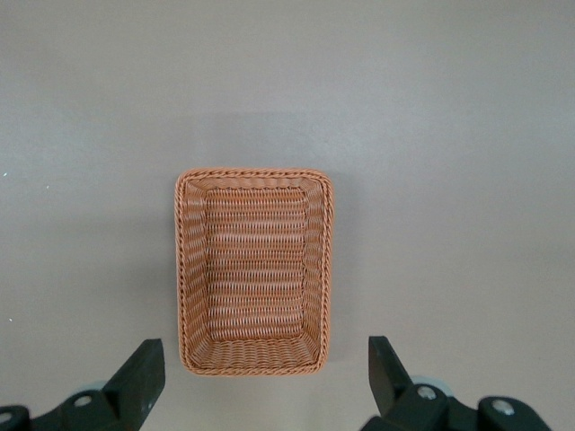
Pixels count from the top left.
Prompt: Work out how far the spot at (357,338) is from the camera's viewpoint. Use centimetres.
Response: 63.4 centimetres.

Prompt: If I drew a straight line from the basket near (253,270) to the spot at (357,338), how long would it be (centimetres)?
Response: 22.8 centimetres.

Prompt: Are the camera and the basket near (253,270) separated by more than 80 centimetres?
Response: Nope.

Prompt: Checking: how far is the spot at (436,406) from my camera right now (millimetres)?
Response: 98 millimetres.

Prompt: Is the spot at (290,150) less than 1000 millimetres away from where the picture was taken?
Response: Yep.

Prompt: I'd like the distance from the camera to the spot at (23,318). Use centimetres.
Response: 60.6 centimetres.

